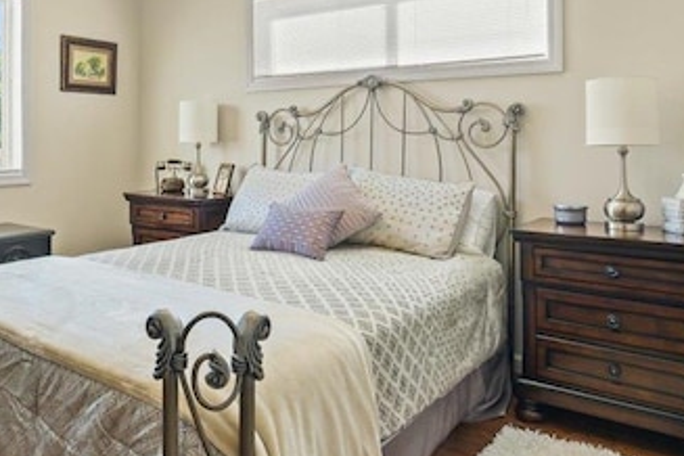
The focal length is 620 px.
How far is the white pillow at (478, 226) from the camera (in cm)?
303.1
